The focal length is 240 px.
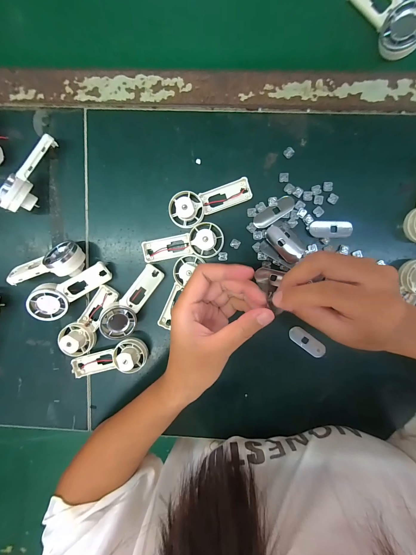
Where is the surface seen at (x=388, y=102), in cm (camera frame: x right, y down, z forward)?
(19.5, -18.8, 25.4)

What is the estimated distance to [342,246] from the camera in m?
0.27

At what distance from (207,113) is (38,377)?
1.262ft

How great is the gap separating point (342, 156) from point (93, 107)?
28.8 centimetres

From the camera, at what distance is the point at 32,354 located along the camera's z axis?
11.92 inches

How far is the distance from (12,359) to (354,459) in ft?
1.32

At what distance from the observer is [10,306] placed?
294mm

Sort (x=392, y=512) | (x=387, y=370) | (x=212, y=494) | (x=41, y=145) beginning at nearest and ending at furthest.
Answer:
(x=392, y=512) → (x=212, y=494) → (x=41, y=145) → (x=387, y=370)

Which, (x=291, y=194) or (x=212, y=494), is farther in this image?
(x=291, y=194)

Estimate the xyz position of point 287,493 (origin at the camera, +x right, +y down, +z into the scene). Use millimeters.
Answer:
(70, 191, 209)

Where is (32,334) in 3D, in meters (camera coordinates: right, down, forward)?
(-0.222, 0.072, 0.299)

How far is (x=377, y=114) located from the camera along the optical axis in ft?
0.85

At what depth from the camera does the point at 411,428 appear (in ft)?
0.81

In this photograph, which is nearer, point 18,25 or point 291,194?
point 291,194

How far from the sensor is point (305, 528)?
18.2 cm

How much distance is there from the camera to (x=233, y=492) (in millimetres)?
210

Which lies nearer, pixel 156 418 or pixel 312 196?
pixel 156 418

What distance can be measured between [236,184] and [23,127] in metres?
0.26

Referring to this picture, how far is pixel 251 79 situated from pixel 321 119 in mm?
89

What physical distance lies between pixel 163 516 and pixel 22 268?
295 millimetres

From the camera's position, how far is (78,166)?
27.8 centimetres

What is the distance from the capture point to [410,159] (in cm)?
26.3

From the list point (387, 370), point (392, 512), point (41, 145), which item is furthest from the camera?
point (387, 370)
